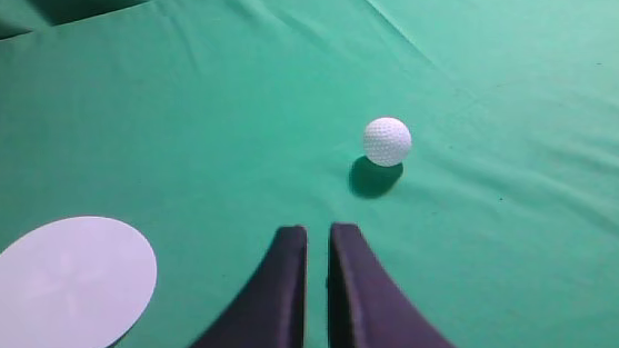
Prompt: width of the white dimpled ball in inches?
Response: 1.5 inches.

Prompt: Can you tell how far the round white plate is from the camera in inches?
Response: 15.2 inches.

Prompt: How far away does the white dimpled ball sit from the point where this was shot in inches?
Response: 17.0 inches.

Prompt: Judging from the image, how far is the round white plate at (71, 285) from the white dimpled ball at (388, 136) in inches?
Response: 10.0 inches.

